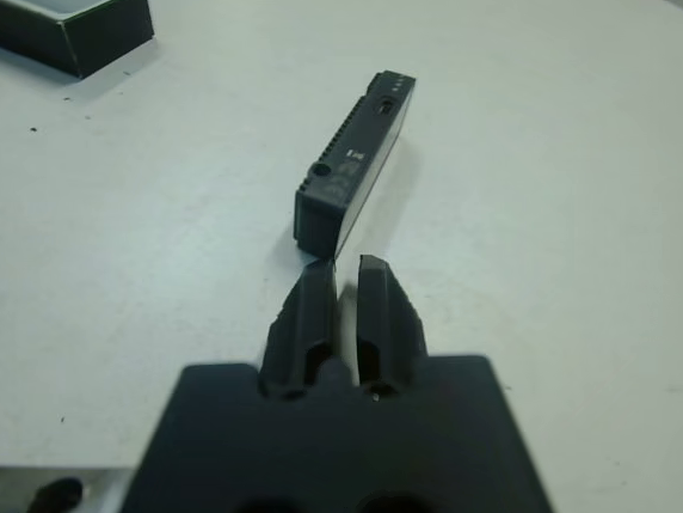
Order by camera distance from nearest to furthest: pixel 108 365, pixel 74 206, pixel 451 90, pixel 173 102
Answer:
1. pixel 108 365
2. pixel 74 206
3. pixel 173 102
4. pixel 451 90

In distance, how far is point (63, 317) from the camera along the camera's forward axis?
3.90 inches

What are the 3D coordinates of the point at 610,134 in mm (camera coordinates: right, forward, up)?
(165, 219, 75)

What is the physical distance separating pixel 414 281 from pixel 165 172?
0.101m

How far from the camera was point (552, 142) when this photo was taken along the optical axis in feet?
0.656

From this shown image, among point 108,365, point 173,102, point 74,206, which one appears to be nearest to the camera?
point 108,365

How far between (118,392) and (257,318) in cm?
4.1

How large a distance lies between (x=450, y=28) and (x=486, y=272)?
20.4 cm

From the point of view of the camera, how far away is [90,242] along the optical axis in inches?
4.47

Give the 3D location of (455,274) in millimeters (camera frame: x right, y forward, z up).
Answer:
(44, 135, -7)

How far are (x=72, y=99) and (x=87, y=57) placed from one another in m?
0.021

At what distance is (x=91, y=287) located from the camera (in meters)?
0.105

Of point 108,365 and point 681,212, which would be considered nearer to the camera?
point 108,365

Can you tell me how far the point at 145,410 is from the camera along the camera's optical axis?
0.295 ft

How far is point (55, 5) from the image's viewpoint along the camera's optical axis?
15.0 cm

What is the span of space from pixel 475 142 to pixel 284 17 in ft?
0.448

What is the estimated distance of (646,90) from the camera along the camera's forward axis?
26.9 cm

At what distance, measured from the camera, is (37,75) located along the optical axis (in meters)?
0.151

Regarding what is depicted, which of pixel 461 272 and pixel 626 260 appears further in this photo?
pixel 626 260

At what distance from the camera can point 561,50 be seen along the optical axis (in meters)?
0.276

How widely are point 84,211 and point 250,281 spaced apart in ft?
0.198

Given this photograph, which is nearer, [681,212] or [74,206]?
[74,206]

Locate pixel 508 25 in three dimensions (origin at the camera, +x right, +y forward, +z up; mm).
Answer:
(128, 282, 177)
